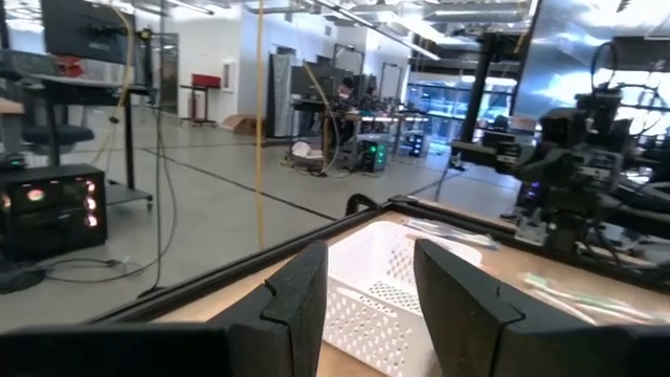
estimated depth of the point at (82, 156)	3306 mm.
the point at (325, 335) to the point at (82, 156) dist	3901 mm.
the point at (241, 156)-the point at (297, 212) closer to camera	The point at (297, 212).
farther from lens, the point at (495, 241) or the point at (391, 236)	The point at (495, 241).
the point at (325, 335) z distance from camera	357 mm.
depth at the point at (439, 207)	820 mm.
